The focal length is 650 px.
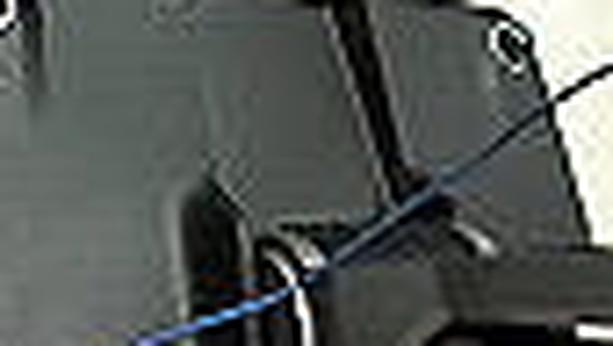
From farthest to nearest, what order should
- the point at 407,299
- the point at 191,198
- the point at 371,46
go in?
the point at 371,46
the point at 191,198
the point at 407,299

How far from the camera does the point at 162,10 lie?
0.527 meters

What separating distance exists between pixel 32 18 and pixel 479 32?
1.506ft

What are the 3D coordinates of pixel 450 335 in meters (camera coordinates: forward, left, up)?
(0.379, -0.078, -0.090)

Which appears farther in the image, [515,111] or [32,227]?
[515,111]

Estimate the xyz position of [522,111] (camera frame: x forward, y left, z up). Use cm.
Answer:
(71.4, -22.4, 6.5)

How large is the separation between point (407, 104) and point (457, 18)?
13.2 centimetres

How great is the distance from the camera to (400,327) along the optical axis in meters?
0.384

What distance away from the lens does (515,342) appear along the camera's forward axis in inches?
14.91

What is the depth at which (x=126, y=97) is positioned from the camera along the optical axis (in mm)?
495

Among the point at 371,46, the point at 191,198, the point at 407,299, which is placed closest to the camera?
the point at 407,299

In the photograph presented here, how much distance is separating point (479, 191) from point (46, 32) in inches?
16.70

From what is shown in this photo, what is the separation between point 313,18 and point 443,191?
210 mm

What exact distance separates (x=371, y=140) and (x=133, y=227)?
266 millimetres

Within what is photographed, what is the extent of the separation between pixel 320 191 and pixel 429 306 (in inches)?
9.54

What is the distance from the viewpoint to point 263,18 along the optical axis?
24.59 inches

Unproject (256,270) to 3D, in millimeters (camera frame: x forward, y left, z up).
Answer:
(463, 36, -68)

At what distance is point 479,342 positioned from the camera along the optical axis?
382 mm

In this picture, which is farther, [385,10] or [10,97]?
[385,10]

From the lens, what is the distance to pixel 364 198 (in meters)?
0.627

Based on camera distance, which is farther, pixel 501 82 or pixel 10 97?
pixel 501 82

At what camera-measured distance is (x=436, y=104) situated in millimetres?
659

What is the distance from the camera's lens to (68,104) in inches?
18.66
